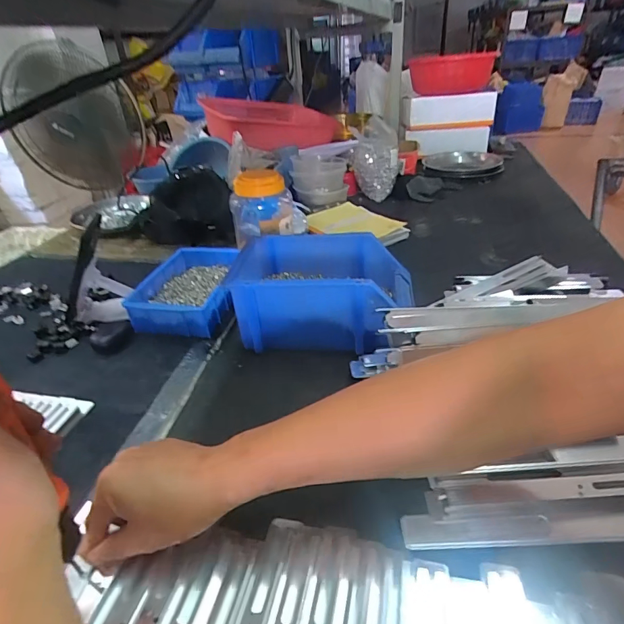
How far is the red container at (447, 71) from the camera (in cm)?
121.3
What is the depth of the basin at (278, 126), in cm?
116.3
